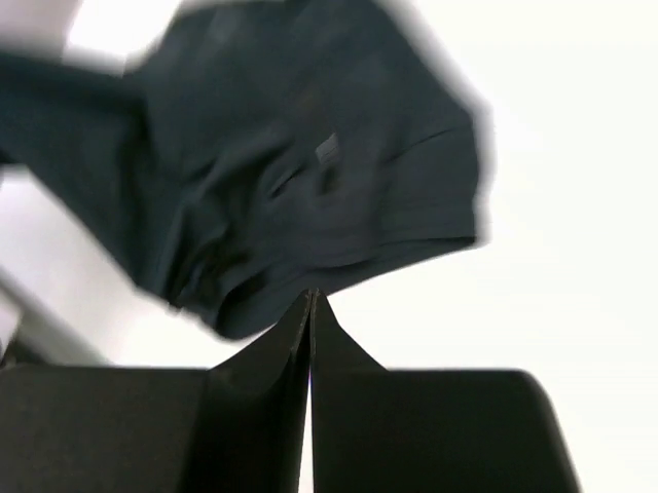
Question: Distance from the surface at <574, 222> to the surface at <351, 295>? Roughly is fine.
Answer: 220 millimeters

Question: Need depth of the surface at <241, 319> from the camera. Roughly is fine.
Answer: 448 millimeters

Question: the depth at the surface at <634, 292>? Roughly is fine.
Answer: 344 millimeters

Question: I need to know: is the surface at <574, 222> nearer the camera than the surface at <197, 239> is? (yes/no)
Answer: Yes

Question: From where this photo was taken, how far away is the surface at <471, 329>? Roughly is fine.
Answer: 381 millimeters

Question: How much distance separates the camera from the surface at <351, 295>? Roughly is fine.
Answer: 419 millimeters

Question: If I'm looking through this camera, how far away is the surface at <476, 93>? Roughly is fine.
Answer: 401 millimeters

